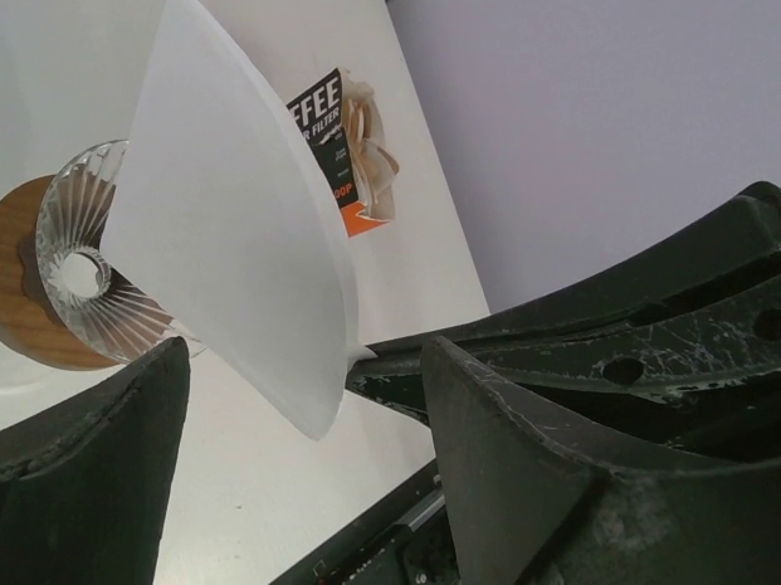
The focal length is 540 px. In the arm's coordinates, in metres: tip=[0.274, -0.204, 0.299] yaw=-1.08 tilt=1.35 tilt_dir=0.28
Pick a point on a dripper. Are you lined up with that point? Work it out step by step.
Dripper: pixel (71, 277)
Going straight down, the gripper lands at: (9, 440)
Gap right in the picture ≈ -0.019 m (measured in the arm's xy plane; from this camera angle, the point appears right of the landing spot)
Gap up in the picture ≈ 0.067 m
Picture right, in the arm's axes = (cos(yaw), sin(yaw)) = (cos(-1.08), sin(-1.08)) = (0.471, -0.882)
Picture up, in the arm's axes = (-sin(yaw), cos(yaw)) = (0.882, 0.471)
Move = gap right × picture right + gap up × picture up = -0.019 × (0.471, -0.882) + 0.067 × (0.882, 0.471) = (0.050, 0.048) m
Target = tip + move = (0.274, -0.204) + (0.050, 0.048) = (0.324, -0.156) m
Distance to move = √(0.050² + 0.048²) = 0.069 m
Lined up (within 0.02 m)? 0.069 ≥ 0.02, so no
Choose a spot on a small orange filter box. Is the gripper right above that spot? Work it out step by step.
Small orange filter box: pixel (340, 145)
Going straight down, the gripper lands at: (9, 440)
Gap right in the picture ≈ 0.182 m
Gap up in the picture ≈ 0.247 m
Picture right, in the arm's axes = (cos(yaw), sin(yaw)) = (cos(-1.08), sin(-1.08)) = (0.471, -0.882)
Picture up, in the arm's axes = (-sin(yaw), cos(yaw)) = (0.882, 0.471)
Move = gap right × picture right + gap up × picture up = 0.182 × (0.471, -0.882) + 0.247 × (0.882, 0.471) = (0.304, -0.044) m
Target = tip + move = (0.274, -0.204) + (0.304, -0.044) = (0.578, -0.248) m
Distance to move = √(0.304² + (-0.044)²) = 0.307 m
Lined up (within 0.02 m)? 0.307 ≥ 0.02, so no
